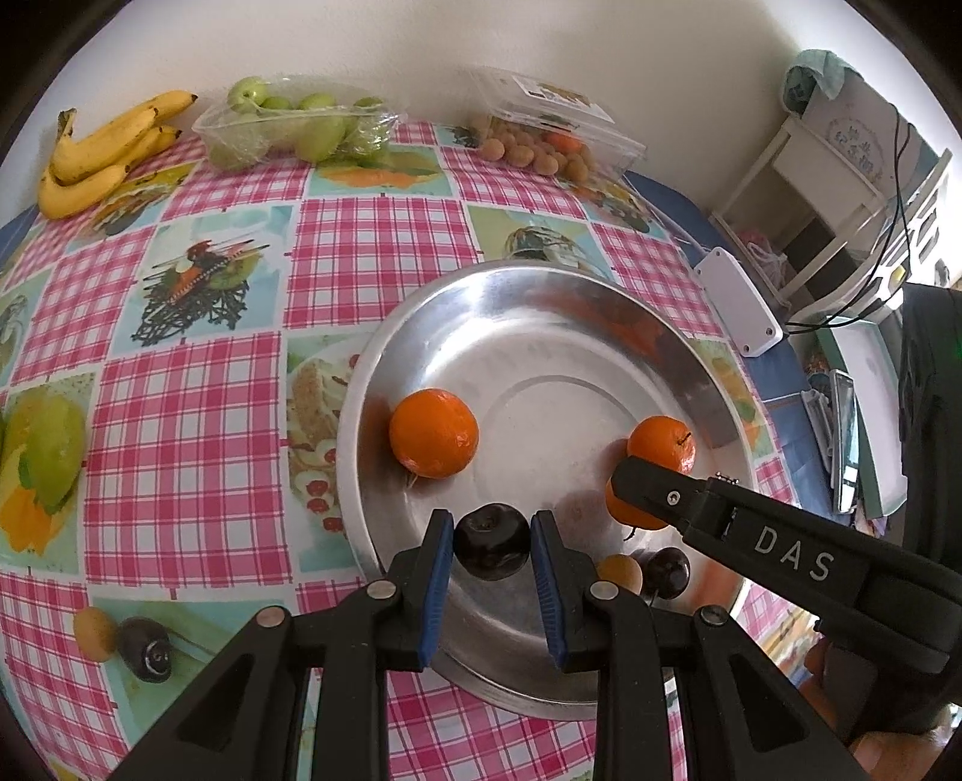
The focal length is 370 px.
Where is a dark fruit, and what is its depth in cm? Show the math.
Location: (492, 538)
Edge pixels: (477, 509), (509, 575)
Apparent span = √((509 − 477)² + (575 − 509)²) = 73 px
Physical span ≈ 2.6 cm
Distance = focal length × physical span / apparent span = 370 × 2.6 / 73 = 13.2 cm
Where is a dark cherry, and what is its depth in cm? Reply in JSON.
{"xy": [666, 571], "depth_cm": 16.2}
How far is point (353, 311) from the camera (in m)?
0.187
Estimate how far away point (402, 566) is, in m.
0.090
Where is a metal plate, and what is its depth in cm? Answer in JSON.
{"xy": [556, 361], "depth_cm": 21.4}
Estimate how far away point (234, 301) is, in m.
0.167
